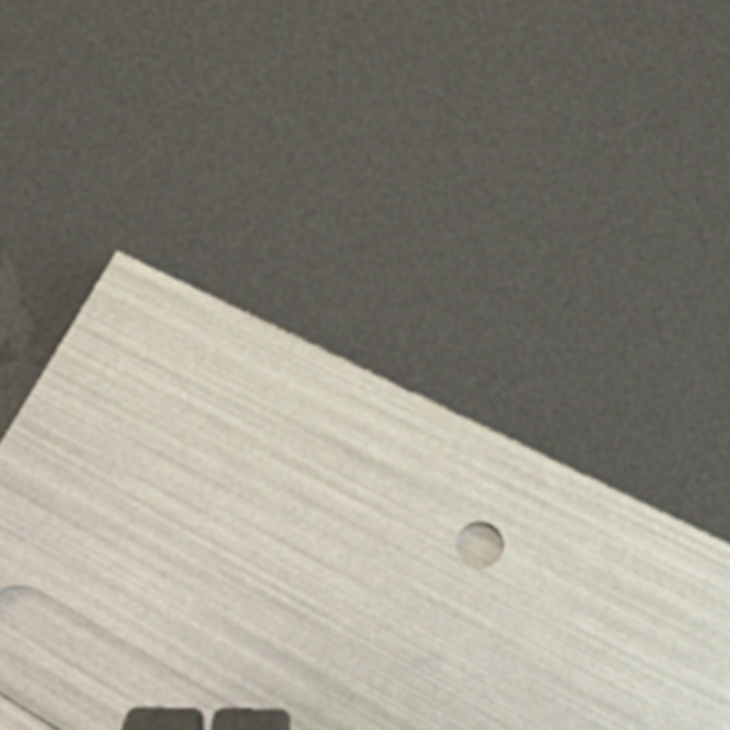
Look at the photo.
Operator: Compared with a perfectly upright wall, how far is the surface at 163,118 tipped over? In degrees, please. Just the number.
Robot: 90
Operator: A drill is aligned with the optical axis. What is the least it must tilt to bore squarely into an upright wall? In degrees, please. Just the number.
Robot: 71
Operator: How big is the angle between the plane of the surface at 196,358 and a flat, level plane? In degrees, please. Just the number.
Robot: 0
